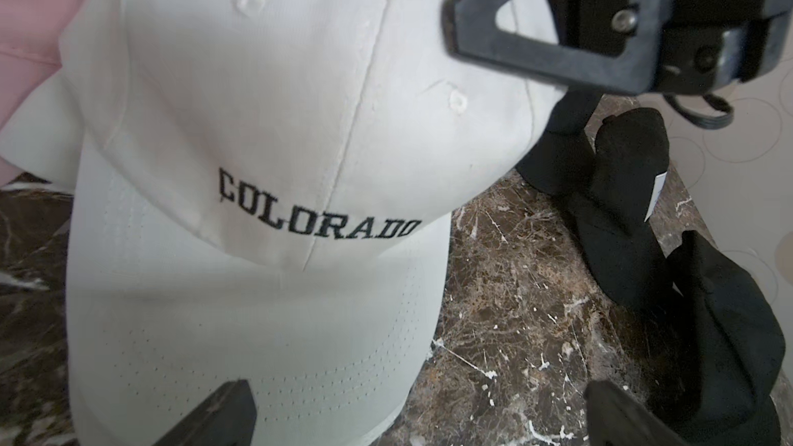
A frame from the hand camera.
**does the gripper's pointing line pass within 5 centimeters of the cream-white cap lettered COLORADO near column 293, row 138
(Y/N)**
N

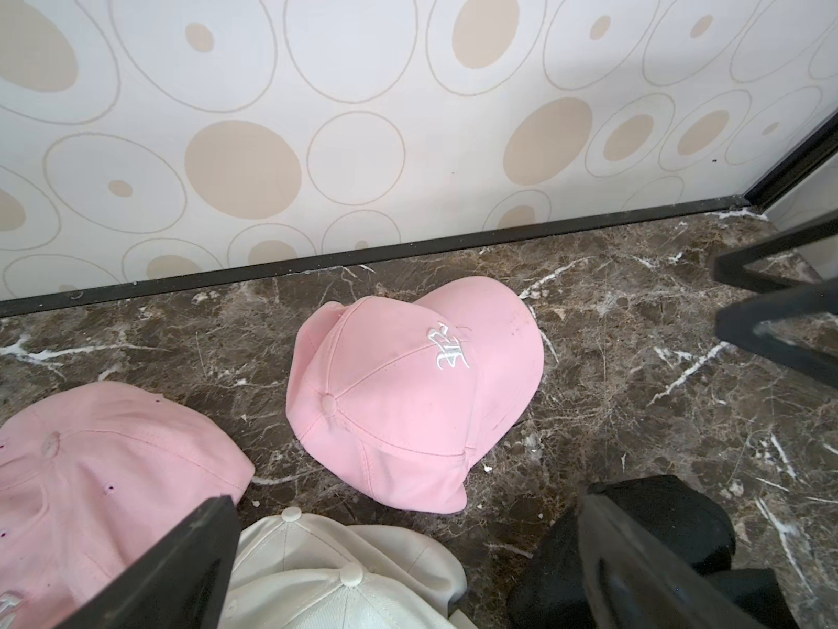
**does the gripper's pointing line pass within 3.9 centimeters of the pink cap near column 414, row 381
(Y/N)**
N

